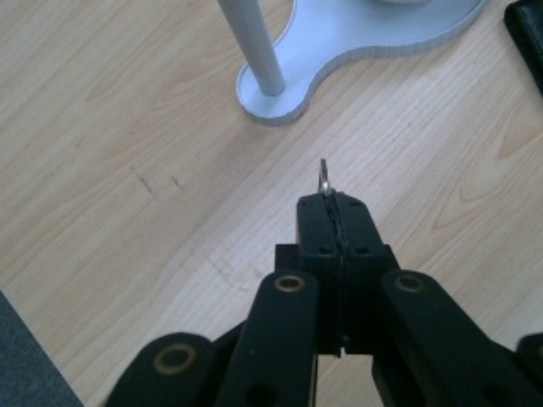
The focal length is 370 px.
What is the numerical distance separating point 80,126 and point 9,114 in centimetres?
7.6

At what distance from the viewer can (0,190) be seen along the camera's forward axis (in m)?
0.34

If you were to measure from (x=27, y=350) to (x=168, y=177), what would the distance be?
37.28 inches

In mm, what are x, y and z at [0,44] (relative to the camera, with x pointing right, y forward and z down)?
(-259, 364, -152)

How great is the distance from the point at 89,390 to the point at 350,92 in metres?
0.31

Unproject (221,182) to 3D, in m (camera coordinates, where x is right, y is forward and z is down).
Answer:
(-0.039, 0.297, -0.017)

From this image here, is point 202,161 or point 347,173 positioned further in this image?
point 202,161

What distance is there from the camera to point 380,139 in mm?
278

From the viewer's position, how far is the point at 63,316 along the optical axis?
11.94 inches

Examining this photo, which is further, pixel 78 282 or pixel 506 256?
pixel 78 282

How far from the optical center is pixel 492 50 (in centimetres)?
27.2

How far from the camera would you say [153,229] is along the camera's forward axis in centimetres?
30.1

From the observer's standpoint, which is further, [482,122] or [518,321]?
[482,122]

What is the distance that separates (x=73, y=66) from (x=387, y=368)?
37.4cm

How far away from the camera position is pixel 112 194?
314 mm

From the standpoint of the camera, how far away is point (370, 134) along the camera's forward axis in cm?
28.0

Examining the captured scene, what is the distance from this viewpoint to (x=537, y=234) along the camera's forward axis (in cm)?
24.4
